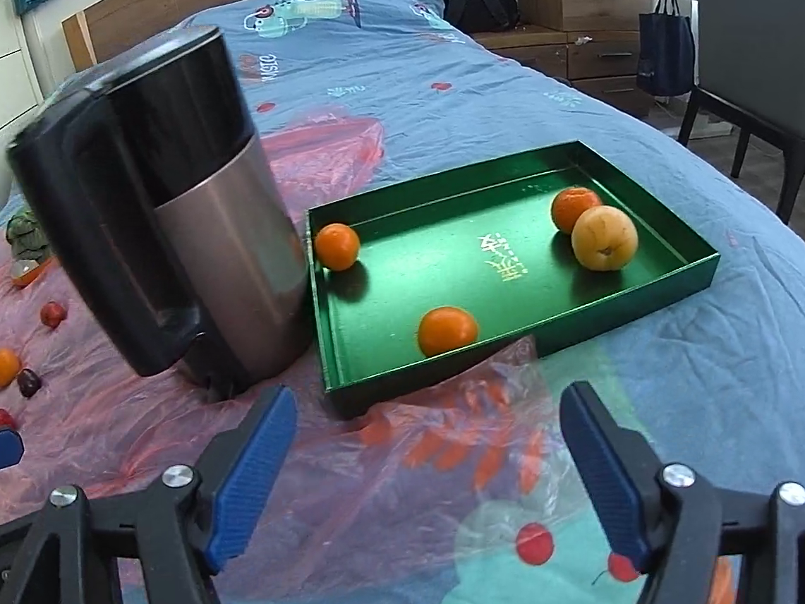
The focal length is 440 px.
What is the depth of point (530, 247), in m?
0.366
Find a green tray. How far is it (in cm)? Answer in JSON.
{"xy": [469, 236], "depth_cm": 38.9}
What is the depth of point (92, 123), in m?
0.146
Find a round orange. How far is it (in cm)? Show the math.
Location: (446, 329)
Edges: (417, 337), (474, 319)
Span in pixels = √((474 − 417)² + (337 − 319)²) = 60 px
Physical span ≈ 3.8 cm
Depth = focal length × physical span / span in pixels = 440 × 3.8 / 60 = 27.9 cm
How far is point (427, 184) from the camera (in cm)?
42.6
